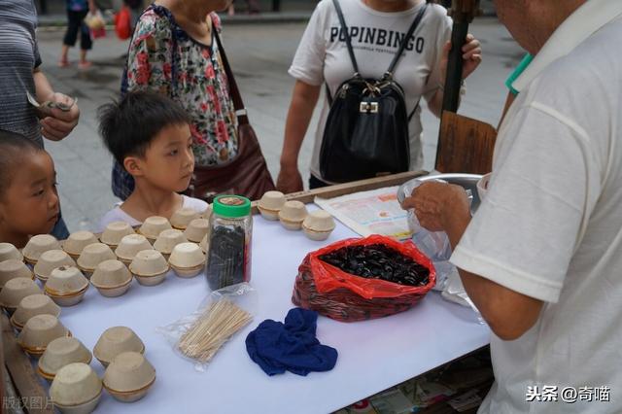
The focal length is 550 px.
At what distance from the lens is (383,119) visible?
6.74 ft

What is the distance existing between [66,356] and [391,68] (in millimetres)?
1574

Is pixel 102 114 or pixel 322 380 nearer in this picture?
pixel 322 380

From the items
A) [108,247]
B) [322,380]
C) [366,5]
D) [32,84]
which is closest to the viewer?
[322,380]

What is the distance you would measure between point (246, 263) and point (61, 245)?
1.71ft

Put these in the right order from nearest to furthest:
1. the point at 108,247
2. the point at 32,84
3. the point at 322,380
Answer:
the point at 322,380
the point at 108,247
the point at 32,84

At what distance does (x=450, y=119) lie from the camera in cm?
204

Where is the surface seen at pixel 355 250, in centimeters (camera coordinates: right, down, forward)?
(11, 11, 136)

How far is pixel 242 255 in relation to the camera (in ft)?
4.27

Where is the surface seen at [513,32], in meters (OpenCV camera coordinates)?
(0.36, -0.31, 0.97)

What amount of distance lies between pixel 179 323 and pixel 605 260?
0.83 metres

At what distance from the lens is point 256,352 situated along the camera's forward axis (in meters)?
1.08

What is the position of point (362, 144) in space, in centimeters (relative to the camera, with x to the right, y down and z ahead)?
(20, -24, 211)

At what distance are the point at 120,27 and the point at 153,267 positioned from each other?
7525 millimetres

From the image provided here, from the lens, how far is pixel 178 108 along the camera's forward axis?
1.89 metres

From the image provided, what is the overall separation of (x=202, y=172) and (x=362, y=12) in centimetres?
89

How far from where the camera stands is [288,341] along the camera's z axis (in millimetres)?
1096

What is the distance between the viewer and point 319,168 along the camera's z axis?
7.58ft

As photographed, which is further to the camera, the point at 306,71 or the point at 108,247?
the point at 306,71

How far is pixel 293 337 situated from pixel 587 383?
54cm

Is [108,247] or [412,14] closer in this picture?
[108,247]

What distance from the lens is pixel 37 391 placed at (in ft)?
3.01

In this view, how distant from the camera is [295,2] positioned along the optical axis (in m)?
16.0
